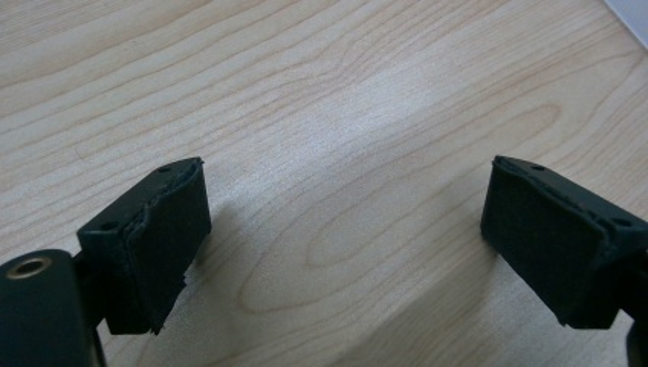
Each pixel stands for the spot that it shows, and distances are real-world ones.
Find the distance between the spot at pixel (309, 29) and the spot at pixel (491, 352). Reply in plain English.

I'd say 125 millimetres.

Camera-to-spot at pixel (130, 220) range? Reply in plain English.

Approximately 62 millimetres.

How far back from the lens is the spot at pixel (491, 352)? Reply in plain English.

It's about 86 millimetres away.

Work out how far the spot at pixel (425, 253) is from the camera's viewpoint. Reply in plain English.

It's about 97 millimetres away.

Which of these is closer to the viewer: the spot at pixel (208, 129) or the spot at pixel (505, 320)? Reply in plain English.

The spot at pixel (505, 320), it seems.

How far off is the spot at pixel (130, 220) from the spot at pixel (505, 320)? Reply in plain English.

Around 95 millimetres, point to point.

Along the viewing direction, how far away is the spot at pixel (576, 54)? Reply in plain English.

Roughly 129 millimetres from the viewpoint.

